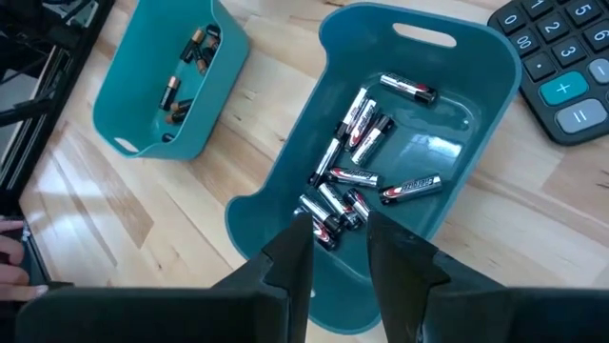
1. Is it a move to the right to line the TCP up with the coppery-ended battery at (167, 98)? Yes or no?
no
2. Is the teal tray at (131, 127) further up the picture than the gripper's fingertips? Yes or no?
yes
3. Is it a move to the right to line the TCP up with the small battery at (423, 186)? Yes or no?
yes
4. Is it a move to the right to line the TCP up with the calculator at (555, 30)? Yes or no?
yes
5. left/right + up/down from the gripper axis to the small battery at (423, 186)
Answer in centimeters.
right: 7.7, then down: 3.5
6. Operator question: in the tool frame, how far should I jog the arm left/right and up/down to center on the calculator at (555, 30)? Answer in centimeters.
right: 15.5, then up: 7.6
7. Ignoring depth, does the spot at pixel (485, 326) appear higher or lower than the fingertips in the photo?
lower
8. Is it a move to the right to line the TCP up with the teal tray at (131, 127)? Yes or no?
no
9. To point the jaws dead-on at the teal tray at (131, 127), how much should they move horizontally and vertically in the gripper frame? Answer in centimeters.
left: 25.1, then down: 2.8
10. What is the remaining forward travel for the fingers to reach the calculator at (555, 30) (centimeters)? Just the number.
13.4
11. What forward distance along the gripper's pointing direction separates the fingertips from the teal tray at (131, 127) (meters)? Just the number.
0.314
